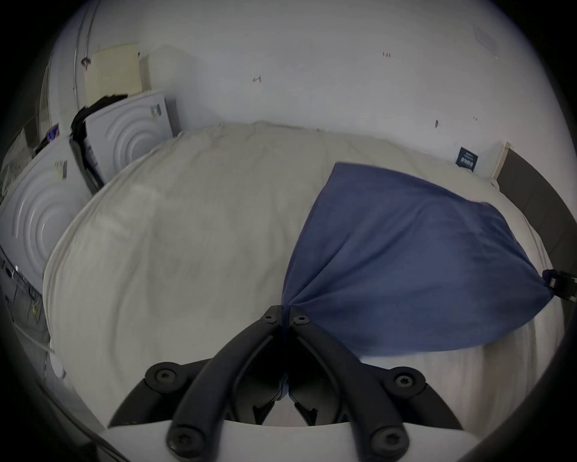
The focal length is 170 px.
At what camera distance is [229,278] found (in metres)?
0.19

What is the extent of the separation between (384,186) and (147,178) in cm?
58.7

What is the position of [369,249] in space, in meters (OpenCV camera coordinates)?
(0.096, 0.021, 0.189)

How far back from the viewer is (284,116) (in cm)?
79.7

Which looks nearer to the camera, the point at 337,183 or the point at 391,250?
the point at 391,250

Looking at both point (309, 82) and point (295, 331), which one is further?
point (309, 82)

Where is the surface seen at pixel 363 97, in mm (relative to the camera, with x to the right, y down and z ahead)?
(367, -664, 621)

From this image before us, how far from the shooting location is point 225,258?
8.05 inches

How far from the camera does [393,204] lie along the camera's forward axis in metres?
0.24

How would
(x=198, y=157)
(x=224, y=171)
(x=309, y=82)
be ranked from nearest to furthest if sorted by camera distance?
(x=224, y=171)
(x=198, y=157)
(x=309, y=82)

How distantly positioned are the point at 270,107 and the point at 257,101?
8.9cm

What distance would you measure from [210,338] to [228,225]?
156 millimetres

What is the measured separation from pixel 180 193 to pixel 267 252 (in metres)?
0.24

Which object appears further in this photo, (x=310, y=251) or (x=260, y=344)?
(x=310, y=251)

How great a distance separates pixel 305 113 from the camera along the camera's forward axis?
0.76 meters

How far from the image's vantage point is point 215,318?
0.503 ft

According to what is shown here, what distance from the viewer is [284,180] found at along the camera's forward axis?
1.081 ft

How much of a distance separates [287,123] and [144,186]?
2.537 ft

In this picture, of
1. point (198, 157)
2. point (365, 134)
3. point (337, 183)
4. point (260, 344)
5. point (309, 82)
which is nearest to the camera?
point (260, 344)

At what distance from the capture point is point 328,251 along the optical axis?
0.19m

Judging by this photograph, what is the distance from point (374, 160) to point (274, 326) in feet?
1.70

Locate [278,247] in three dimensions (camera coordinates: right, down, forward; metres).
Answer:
(-0.013, 0.019, 0.218)

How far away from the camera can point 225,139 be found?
22.21 inches
